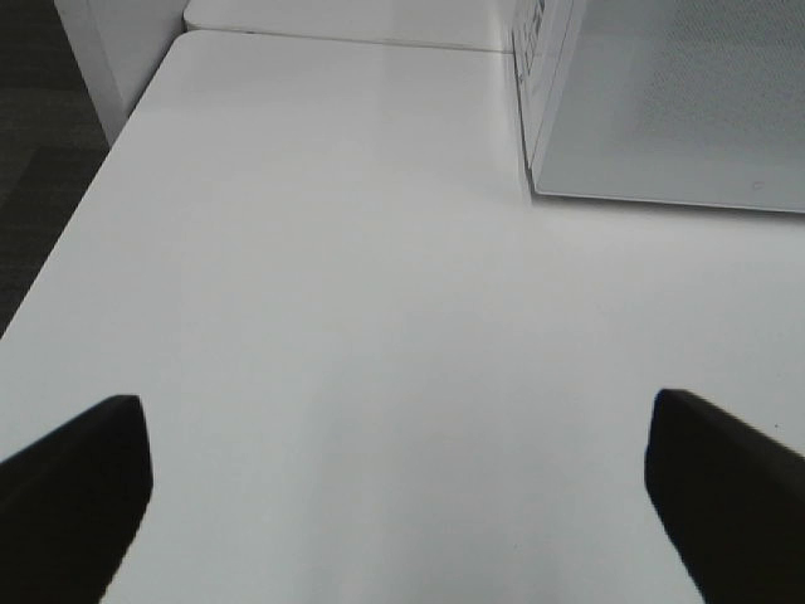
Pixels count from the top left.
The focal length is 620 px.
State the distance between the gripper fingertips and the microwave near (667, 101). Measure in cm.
40 cm away.
